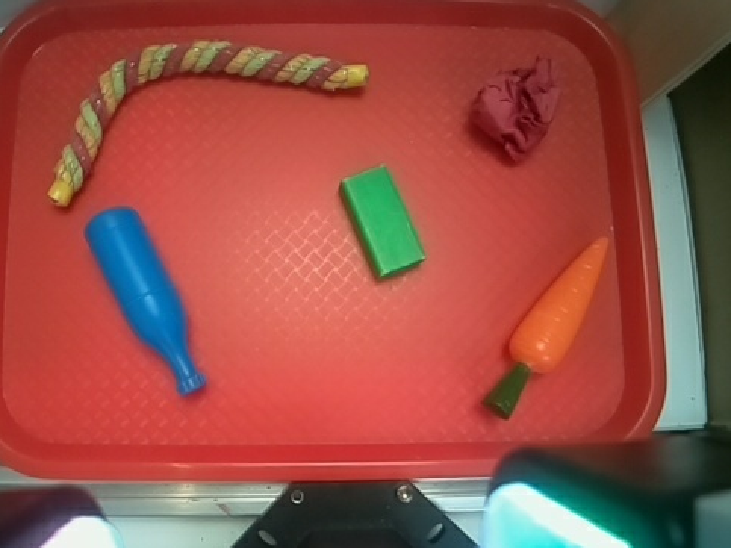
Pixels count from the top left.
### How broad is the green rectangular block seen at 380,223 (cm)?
Maybe 3.1 cm.

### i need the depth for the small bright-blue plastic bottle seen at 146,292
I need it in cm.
About 26.5 cm from the camera.

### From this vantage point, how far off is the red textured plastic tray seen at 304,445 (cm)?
I'd say 29.0 cm.

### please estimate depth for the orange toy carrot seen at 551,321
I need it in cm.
About 28.2 cm from the camera.

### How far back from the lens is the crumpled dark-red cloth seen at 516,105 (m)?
Looks like 0.280 m.

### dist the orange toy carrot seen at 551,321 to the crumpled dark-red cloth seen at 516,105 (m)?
My estimate is 0.126 m.

